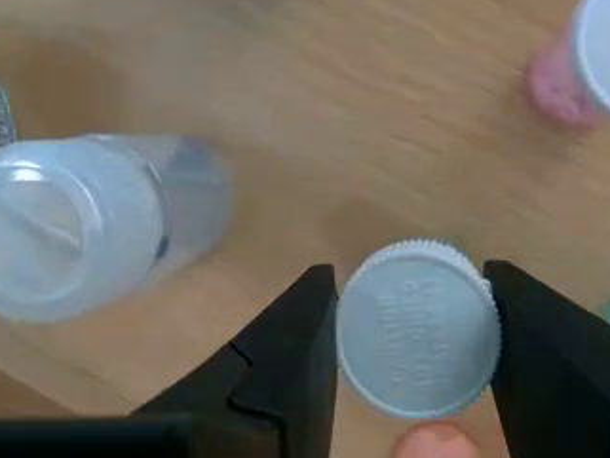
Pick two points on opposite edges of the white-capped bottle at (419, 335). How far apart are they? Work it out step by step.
Physical size ≈ 2.7 cm
Edge pixels: (419, 240), (419, 417)
Apparent size = 417 - 240 = 177 px
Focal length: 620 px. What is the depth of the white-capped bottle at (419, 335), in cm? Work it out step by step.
Distance from the camera = focal length × physical size / apparent size = 620 × 2.7 / 177 = 9.5 cm
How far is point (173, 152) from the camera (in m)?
0.14
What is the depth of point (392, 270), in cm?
9.6
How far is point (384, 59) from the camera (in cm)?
15.8
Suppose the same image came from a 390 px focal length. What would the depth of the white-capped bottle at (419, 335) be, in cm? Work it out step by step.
Distance from the camera = focal length × physical size / apparent size = 390 × 2.7 / 177 = 5.9 cm
